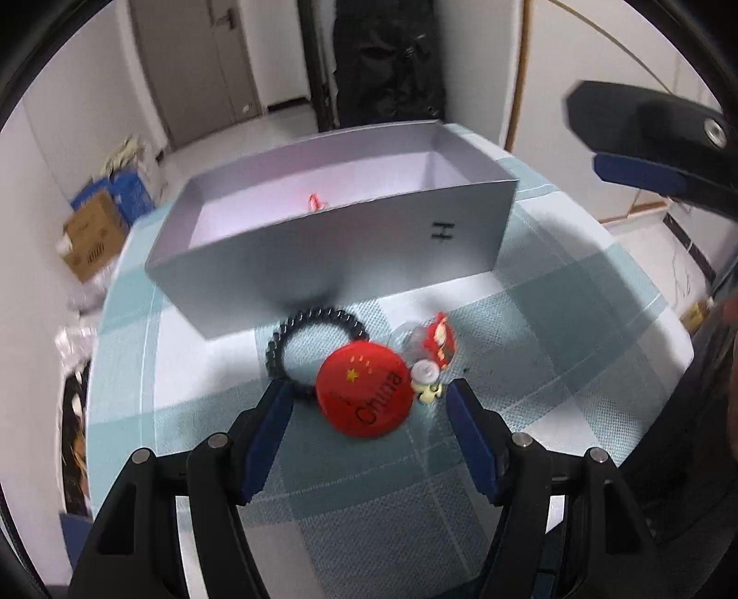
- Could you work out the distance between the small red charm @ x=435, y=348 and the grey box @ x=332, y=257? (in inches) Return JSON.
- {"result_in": 2.3}
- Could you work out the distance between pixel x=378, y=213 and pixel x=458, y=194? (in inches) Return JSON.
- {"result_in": 1.4}
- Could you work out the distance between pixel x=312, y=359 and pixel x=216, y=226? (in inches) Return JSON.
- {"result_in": 5.2}
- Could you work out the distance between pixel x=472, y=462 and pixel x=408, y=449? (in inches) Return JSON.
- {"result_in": 1.5}
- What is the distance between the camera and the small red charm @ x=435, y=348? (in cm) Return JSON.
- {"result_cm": 11.5}
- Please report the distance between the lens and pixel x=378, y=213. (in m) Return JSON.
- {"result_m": 0.111}
